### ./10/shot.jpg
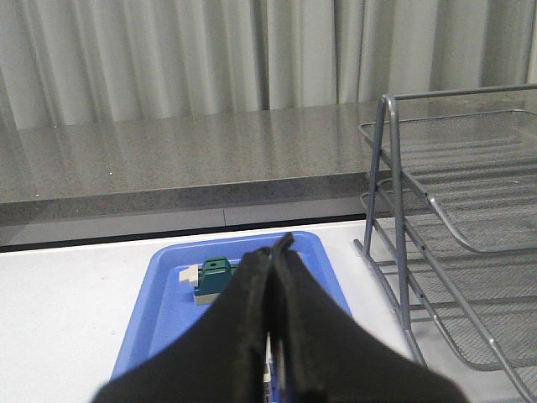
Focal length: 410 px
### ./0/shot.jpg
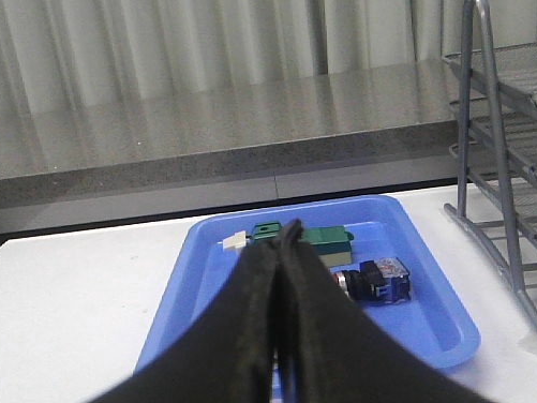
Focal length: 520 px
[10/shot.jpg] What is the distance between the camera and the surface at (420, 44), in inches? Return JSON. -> {"estimate_in": 48.7}
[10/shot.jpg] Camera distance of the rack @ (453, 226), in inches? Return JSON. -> {"estimate_in": 14.3}
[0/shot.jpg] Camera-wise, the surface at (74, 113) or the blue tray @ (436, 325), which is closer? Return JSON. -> {"estimate": "blue tray @ (436, 325)"}
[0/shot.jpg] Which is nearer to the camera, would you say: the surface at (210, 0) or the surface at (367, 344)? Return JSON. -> {"estimate": "surface at (367, 344)"}
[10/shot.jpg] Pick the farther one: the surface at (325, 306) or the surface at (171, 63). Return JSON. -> {"estimate": "surface at (171, 63)"}
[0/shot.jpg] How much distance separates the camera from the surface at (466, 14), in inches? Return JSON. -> {"estimate_in": 18.5}
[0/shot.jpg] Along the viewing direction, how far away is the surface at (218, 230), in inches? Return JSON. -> {"estimate_in": 26.5}
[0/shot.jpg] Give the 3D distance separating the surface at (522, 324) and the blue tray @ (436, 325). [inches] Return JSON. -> {"estimate_in": 2.9}
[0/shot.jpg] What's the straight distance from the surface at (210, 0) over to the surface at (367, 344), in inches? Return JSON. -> {"estimate_in": 50.7}
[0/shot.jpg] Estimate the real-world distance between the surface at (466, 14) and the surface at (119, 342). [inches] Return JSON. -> {"estimate_in": 17.5}
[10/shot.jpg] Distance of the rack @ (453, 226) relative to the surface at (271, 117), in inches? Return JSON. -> {"estimate_in": 34.4}
